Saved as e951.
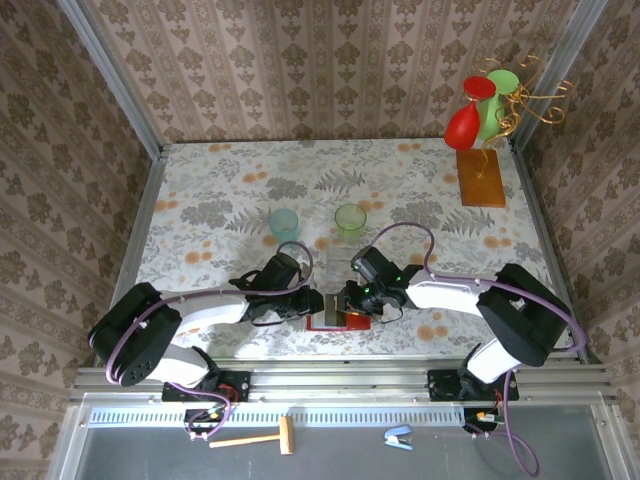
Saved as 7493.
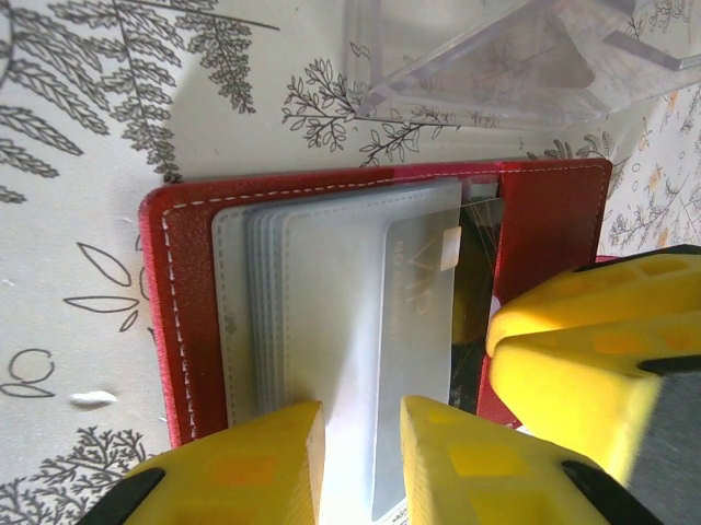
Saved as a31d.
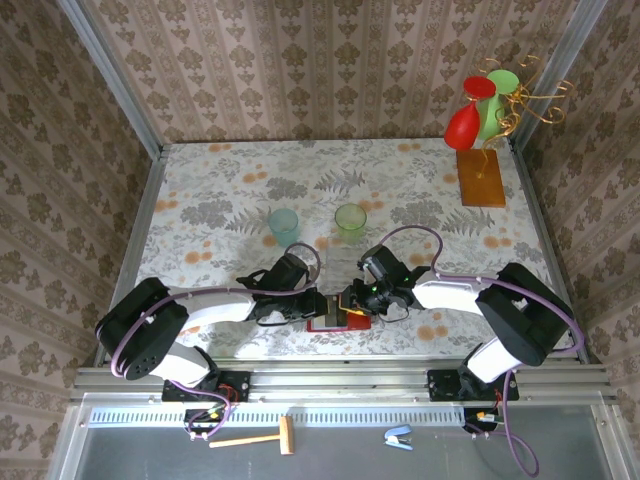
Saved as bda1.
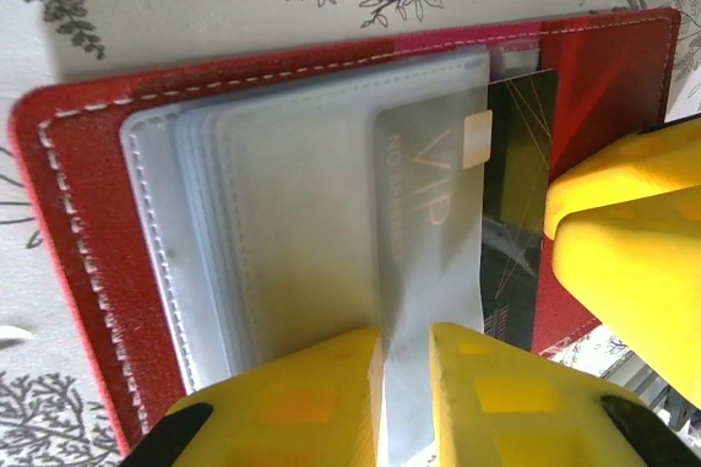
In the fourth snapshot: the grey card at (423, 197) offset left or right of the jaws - Right by 0.3 centimeters
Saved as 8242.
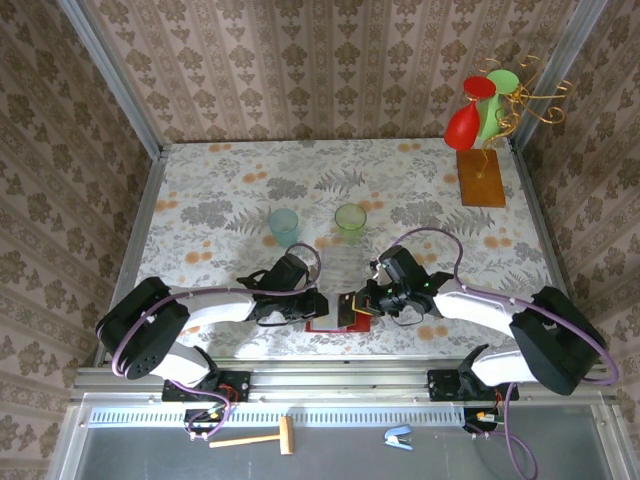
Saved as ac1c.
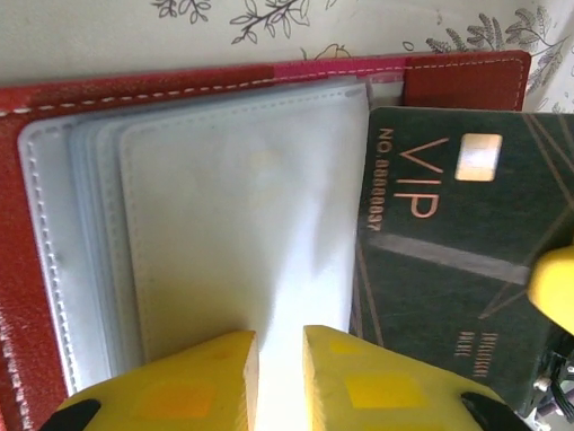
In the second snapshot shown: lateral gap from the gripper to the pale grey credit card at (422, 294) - Right by 1.5 centimeters
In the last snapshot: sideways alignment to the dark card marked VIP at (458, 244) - Right by 4.5 centimeters
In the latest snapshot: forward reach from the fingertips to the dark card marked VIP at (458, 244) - 2.2 centimeters
